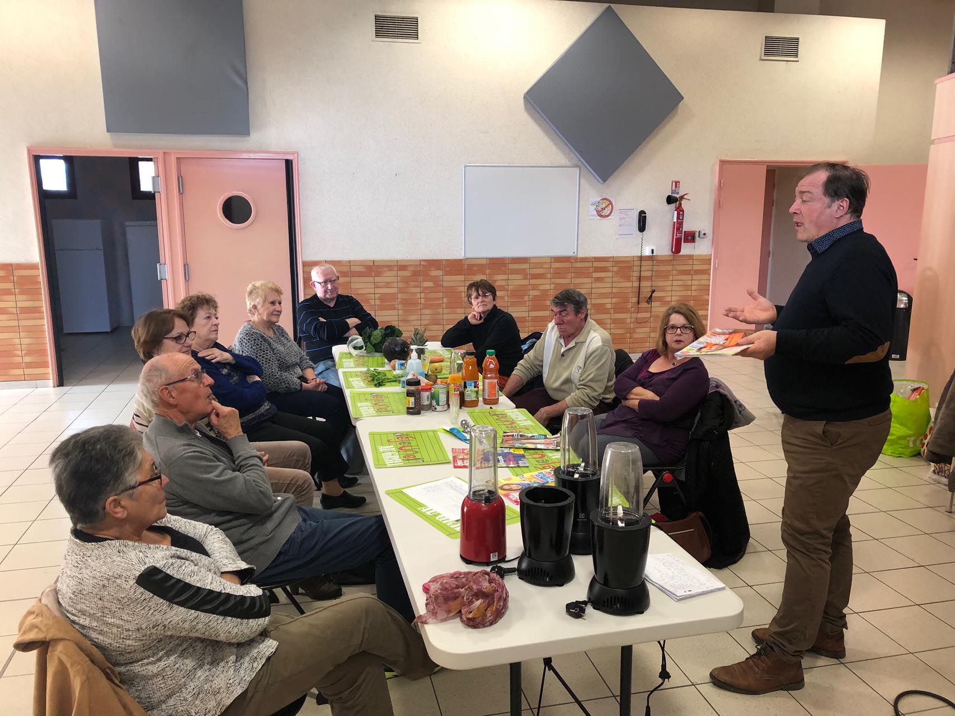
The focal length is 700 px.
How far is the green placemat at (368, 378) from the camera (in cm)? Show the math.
Endpoints: (340, 381), (400, 378)
Actual size ≈ 34.3 cm
Apparent size = √((400 − 340)² + (381 − 378)²) = 60 px
Depth = focal length × actual size / apparent size = 700 × 34.3 / 60 = 400.2 cm
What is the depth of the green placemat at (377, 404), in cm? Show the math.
Endpoints: (349, 405), (405, 400)
Actual size ≈ 28.0 cm
Apparent size = √((405 − 349)² + (405 − 400)²) = 56 px
Depth = focal length × actual size / apparent size = 700 × 28.0 / 56 = 350.0 cm
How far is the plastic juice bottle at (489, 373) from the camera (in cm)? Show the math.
Endpoints: (490, 349), (491, 405)
Actual size ≈ 27.4 cm
Apparent size = √((491 − 490)² + (405 − 349)²) = 56 px
Depth = focal length × actual size / apparent size = 700 × 27.4 / 56 = 342.5 cm
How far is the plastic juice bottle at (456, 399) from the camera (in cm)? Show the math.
Endpoints: (455, 373), (455, 425)
Actual size ≈ 24.6 cm
Apparent size = 425 − 373 = 52 px
Depth = focal length × actual size / apparent size = 700 × 24.6 / 52 = 331.2 cm
